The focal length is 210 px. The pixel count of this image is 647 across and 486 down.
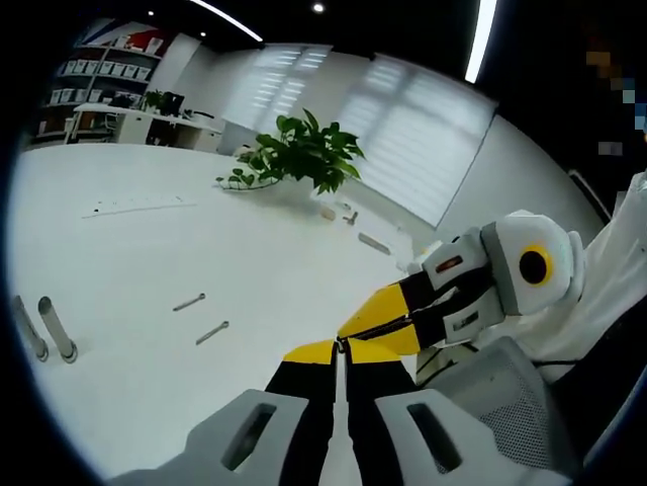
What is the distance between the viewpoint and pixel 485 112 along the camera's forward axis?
5.433 feet

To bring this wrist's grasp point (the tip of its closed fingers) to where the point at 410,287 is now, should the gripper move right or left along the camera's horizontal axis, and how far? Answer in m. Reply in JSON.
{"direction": "right", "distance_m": 0.045}

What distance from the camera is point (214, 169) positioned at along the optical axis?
719mm

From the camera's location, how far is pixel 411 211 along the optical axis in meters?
2.16

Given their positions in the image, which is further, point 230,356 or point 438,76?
point 438,76

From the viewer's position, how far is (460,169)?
1.91 meters

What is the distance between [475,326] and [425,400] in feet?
0.35

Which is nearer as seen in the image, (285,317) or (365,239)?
(285,317)

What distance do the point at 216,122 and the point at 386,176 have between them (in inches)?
119.26

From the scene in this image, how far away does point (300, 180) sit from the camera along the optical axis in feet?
2.35

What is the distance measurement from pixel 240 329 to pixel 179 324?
0.249 ft

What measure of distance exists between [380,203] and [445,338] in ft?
7.35

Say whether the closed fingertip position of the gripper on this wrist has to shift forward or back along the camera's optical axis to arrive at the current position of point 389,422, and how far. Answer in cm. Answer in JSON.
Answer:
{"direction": "back", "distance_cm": 7.1}

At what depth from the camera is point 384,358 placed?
84 mm

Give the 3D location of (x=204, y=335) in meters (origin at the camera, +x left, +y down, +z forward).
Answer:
(0.144, 0.097, 0.187)

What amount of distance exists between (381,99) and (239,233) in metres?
2.47

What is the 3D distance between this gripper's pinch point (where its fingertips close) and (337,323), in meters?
0.22

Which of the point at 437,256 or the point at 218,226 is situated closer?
the point at 437,256

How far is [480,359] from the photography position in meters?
0.22

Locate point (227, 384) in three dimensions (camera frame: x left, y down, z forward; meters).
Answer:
(0.105, 0.133, 0.155)

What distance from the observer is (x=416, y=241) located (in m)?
2.20

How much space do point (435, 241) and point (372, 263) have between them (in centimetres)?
174.5

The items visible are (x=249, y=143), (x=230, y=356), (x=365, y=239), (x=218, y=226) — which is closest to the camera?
(x=230, y=356)

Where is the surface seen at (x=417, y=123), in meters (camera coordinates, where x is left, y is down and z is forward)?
(-0.901, -1.380, 1.968)

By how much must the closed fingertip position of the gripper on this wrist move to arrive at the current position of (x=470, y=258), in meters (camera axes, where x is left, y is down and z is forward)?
(-0.097, -0.050, 0.021)

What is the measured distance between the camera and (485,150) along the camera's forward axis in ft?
5.79

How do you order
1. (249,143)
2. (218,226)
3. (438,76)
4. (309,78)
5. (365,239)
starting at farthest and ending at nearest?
(309,78), (438,76), (249,143), (365,239), (218,226)
